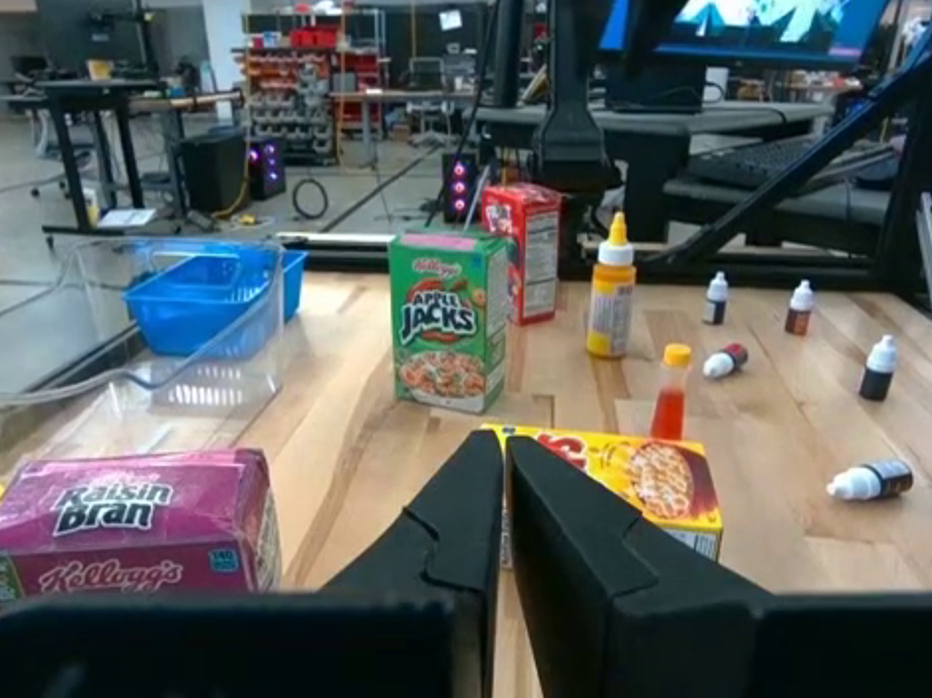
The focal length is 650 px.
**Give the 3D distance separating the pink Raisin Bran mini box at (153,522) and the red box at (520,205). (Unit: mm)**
484 millimetres

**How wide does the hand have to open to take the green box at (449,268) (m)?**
0.09 metres

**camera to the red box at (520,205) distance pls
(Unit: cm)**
60 centimetres

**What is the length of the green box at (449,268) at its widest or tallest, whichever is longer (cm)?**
13 centimetres

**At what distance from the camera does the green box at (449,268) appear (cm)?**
45 centimetres

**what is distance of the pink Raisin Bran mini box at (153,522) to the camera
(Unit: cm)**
18 centimetres

